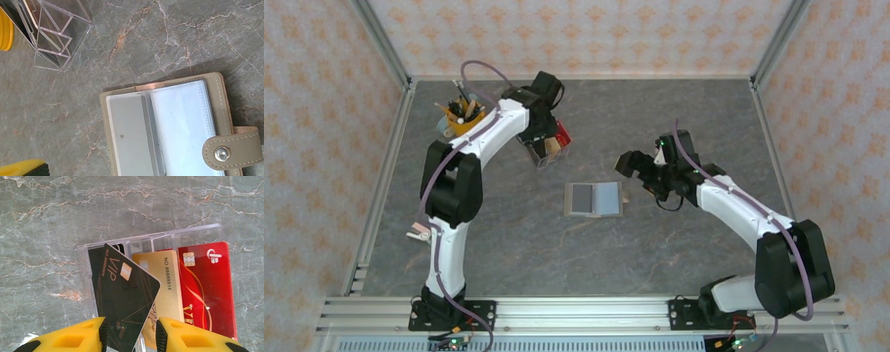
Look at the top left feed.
The physical length of the snap strap at (231, 150) comes to roughly 3.8 centimetres.
The width of the snap strap at (231, 150) is 2.1 centimetres.
